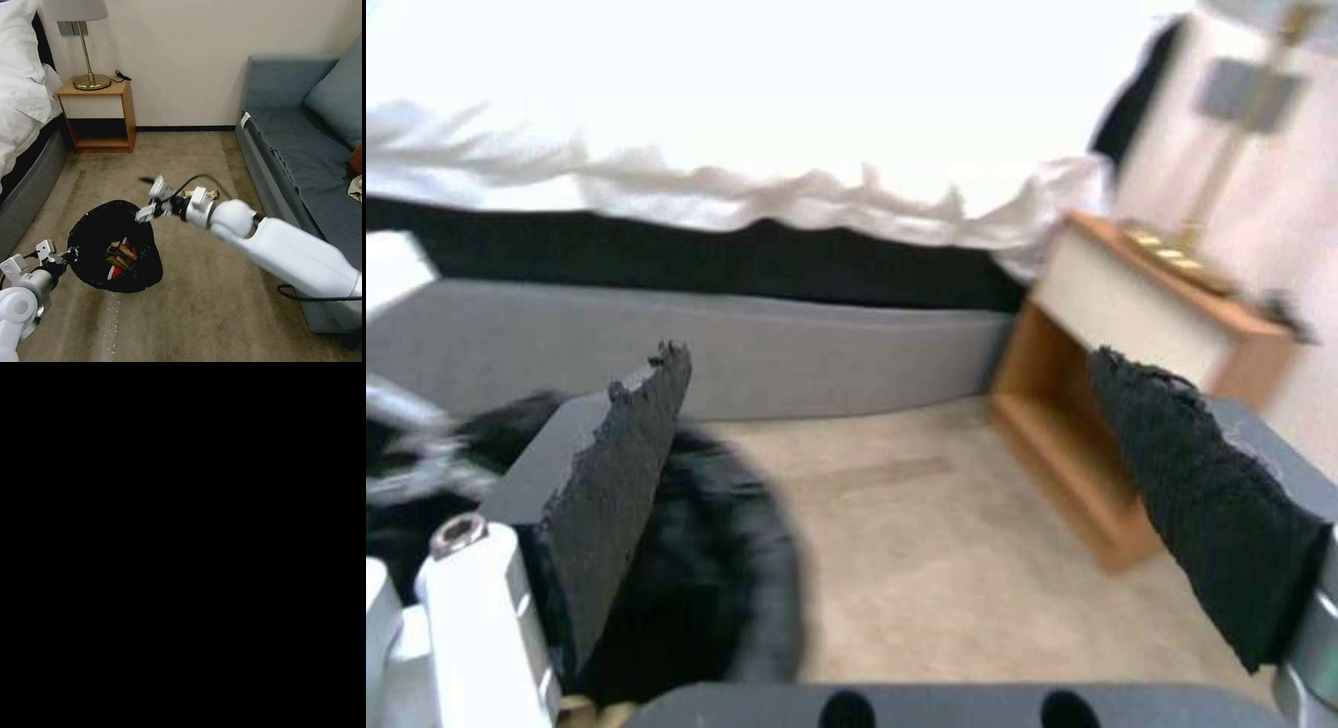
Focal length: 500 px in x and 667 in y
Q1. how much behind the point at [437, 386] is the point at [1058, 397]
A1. 20.2 inches

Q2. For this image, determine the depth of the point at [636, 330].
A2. 29.7 inches

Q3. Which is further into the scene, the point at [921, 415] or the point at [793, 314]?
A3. The point at [921, 415]

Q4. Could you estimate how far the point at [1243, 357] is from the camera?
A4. 32.5 inches

